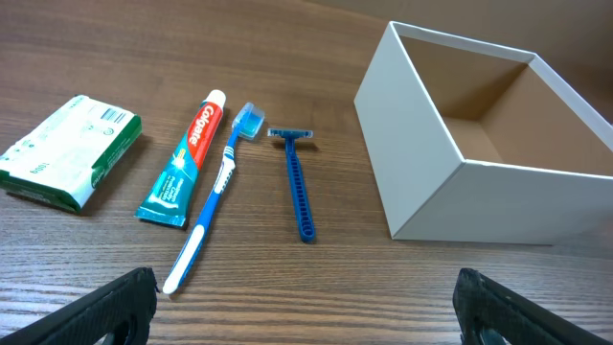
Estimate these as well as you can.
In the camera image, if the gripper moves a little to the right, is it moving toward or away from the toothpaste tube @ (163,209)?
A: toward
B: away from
B
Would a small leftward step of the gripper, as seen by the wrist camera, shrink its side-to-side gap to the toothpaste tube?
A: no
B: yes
B
